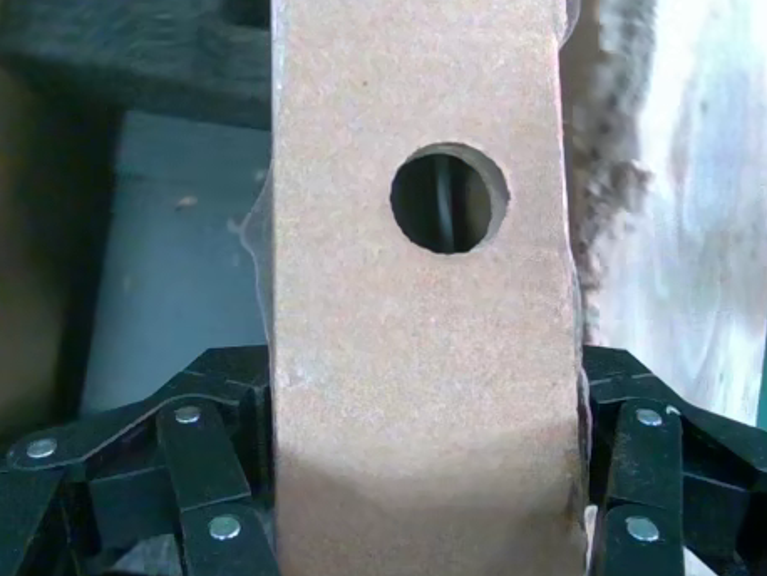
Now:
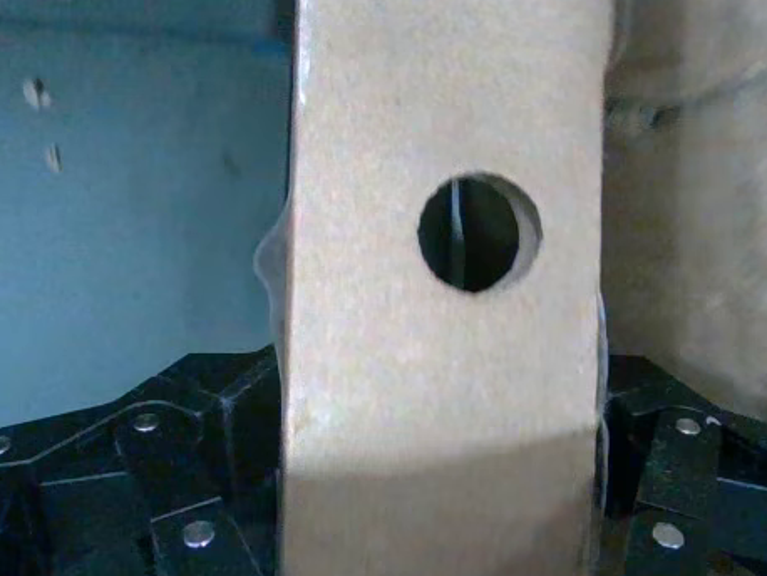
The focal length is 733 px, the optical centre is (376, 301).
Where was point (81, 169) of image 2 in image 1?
[247, 263]
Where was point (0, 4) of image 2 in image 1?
[222, 179]
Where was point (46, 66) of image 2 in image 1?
[238, 209]
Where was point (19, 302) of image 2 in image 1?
[203, 330]
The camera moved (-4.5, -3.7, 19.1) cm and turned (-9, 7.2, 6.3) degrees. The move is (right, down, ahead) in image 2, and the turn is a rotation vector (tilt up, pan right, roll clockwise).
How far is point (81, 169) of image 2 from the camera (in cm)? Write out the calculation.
Same point in image 1: (247, 263)
Lens distortion: small
Corrected for the turn = (247, 263) rotated by (9, -7.2, -6.3) degrees = (136, 163)
Parallax in x = 136 - 81 = 55 px
Pixels from centre = 136 - 376 = -240 px
Depth = (focal length × move right - pixels from centre × move ahead) / parallax = (733 × (-4.5) - (-240) × 19.1) / 55 = (-3298.5 - (-4584)) / 55 = 1285.5 / 55 = 23.4 cm
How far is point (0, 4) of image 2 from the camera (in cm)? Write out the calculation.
Same point in image 1: (222, 179)
Lens distortion: small
Corrected for the turn = (222, 179) rotated by (9, -7.2, -6.3) degrees = (94, 74)
Parallax in x = 94 - 0 = 94 px
Pixels from centre = 94 - 376 = -282 px
Depth = (focal length × move right - pixels from centre × move ahead) / parallax = (733 × (-4.5) - (-282) × 19.1) / 94 = (-3298.5 - (-5386.2)) / 94 = 2087.7 / 94 = 22.2 cm
